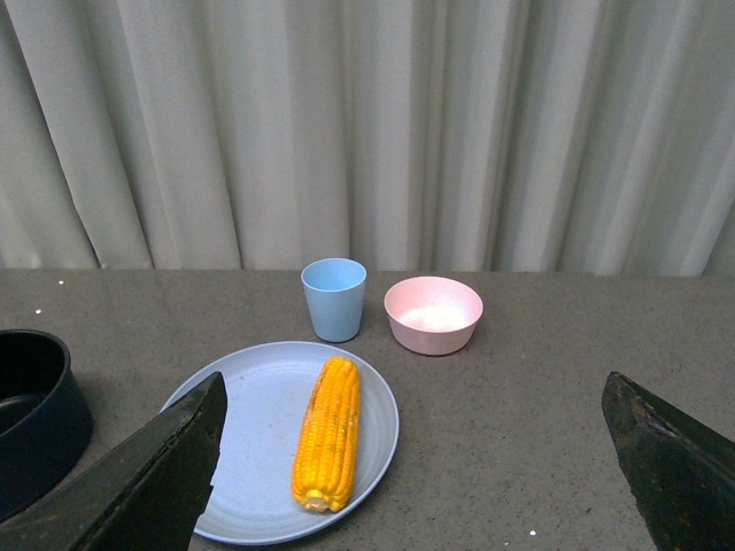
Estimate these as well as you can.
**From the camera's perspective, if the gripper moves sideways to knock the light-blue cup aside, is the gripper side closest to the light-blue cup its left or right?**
left

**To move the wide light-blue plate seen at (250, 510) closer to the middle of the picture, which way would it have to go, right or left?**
right

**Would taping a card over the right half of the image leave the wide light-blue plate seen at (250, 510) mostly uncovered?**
yes

